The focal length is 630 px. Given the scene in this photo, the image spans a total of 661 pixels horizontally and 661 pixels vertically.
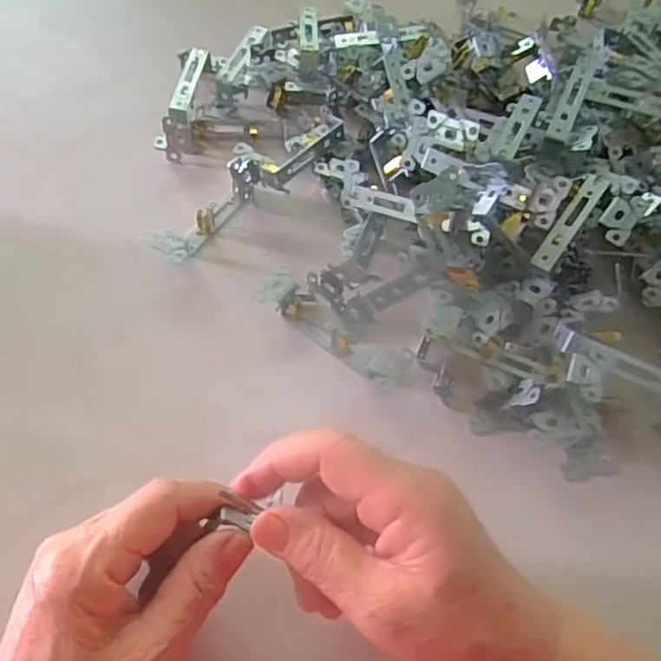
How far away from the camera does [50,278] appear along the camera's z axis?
1.379 ft

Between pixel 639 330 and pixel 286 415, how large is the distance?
242 millimetres

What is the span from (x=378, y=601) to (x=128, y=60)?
0.46 metres

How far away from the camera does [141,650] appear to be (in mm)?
248

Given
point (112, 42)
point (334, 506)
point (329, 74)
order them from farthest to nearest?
point (112, 42) > point (329, 74) > point (334, 506)

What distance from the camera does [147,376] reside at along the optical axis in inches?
15.56

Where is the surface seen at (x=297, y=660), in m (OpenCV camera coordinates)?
(-0.016, 0.163, 0.311)

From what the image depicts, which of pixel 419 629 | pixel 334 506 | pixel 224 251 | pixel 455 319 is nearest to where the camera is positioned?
pixel 419 629

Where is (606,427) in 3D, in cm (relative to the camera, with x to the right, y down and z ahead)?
(16.7, 5.9, 38.1)

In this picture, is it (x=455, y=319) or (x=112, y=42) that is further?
(x=112, y=42)

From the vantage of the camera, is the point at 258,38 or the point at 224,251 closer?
the point at 224,251

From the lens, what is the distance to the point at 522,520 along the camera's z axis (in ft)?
1.20

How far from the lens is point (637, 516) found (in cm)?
36.5

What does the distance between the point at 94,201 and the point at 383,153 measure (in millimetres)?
212

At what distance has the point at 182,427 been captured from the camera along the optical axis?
1.240 feet

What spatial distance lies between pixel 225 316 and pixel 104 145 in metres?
0.18

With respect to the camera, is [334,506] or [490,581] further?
[334,506]

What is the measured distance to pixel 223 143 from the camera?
0.48 m

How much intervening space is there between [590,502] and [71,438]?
308 millimetres

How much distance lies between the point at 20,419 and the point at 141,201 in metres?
0.17

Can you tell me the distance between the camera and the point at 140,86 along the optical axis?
1.651 feet

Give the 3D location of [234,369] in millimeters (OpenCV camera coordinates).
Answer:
(-60, 25, 394)

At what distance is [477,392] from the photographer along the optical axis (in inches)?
15.21
